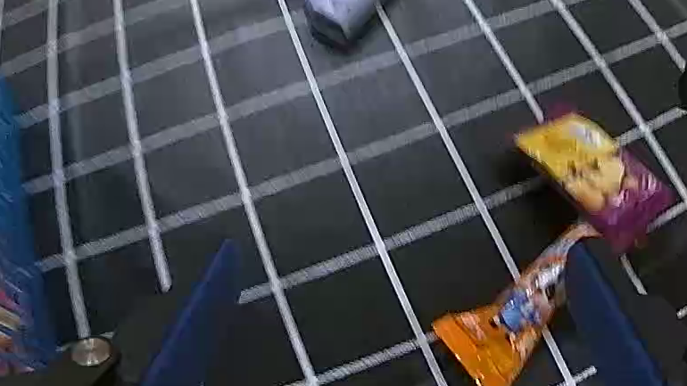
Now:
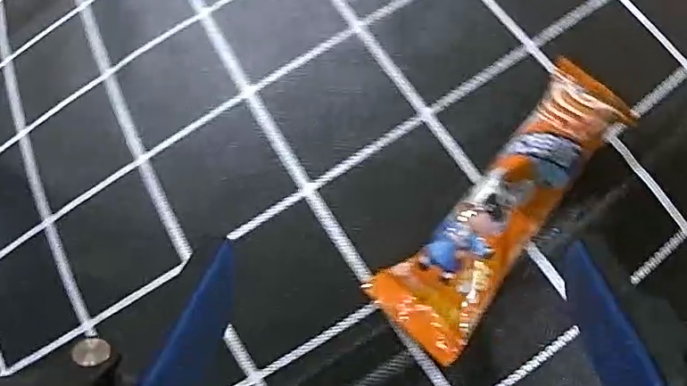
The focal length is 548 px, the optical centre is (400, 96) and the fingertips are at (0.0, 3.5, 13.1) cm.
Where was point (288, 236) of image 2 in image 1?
[360, 280]
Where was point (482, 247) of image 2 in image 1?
[539, 319]
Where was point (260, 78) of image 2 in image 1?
[354, 147]
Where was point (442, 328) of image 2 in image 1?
[496, 374]
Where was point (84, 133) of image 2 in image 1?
[195, 160]
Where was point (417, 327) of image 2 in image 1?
[476, 372]
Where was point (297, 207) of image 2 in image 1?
[372, 261]
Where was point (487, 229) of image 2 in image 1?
[543, 305]
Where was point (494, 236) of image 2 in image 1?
[548, 310]
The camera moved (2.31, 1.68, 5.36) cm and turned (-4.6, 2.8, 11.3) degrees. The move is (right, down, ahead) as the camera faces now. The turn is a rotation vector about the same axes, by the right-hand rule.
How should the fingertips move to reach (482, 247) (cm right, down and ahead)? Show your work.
Match in image 1: (539, 319)
Lens distortion: too large to triangulate
Depth ≈ 16.1 cm
Right of the camera ≈ 2.5 cm
Down from the camera ≈ 4.6 cm
From the fingertips = (right, down, depth) - fingertips = (2.5, 4.6, 16.1) - (0.0, 3.5, 13.1) = (2.5, 1.1, 3.0) cm
Between the fingers? no
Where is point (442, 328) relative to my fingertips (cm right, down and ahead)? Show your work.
Match in image 1: (496, 374)
Lens distortion: too large to triangulate
Depth ≈ 15.1 cm
Right of the camera ≈ 1.2 cm
Down from the camera ≈ 6.8 cm
From the fingertips = (right, down, depth) - fingertips = (1.2, 6.8, 15.1) - (0.0, 3.5, 13.1) = (1.2, 3.3, 2.0) cm
Between the fingers? no
